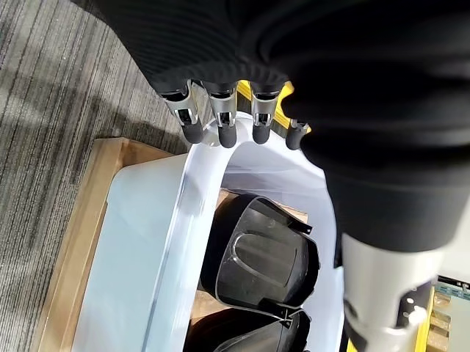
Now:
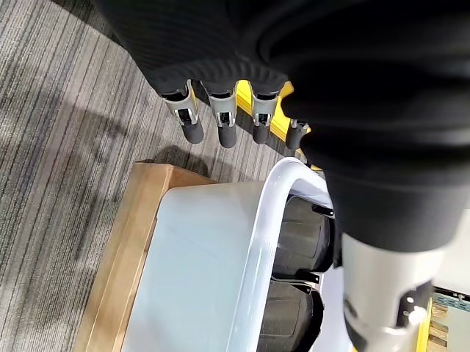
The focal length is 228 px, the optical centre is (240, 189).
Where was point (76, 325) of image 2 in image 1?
[34, 318]
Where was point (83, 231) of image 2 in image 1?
[36, 216]
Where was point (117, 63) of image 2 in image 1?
[70, 22]
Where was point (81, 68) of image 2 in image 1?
[25, 28]
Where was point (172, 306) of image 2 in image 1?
[109, 305]
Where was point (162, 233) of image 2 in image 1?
[110, 218]
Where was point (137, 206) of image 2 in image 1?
[92, 188]
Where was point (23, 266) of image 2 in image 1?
out of view
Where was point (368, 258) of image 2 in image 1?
on the gripper
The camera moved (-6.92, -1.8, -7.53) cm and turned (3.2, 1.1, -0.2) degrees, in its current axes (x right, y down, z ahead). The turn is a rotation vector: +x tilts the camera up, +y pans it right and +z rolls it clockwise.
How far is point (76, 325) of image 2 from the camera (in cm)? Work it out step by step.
Match in image 1: (34, 318)
Lens distortion: small
Corrected for the turn = (34, 318) rotated by (-3.2, -1.1, 0.2) degrees = (18, 337)
Parallax in x = 18 - 76 = -58 px
Pixels from centre = 18 - 240 = -222 px
Depth = (focal length · move right - pixels from centre · move ahead) / parallax = (228 · (-6.92) - (-222) · (-7.53)) / (-58) = (-1577.76 - 1671.66) / (-58) = -3249.42 / (-58) = 56.0 cm
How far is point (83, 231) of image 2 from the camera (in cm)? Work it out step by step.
Match in image 1: (36, 216)
Lens distortion: small
Corrected for the turn = (36, 216) rotated by (-3.2, -1.1, 0.2) degrees = (26, 229)
Parallax in x = 26 - 83 = -57 px
Pixels from centre = 26 - 240 = -214 px
Depth = (focal length · move right - pixels from centre · move ahead) / parallax = (228 · (-6.92) - (-214) · (-7.53)) / (-57) = (-1577.76 - 1611.42) / (-57) = -3189.18 / (-57) = 56.0 cm
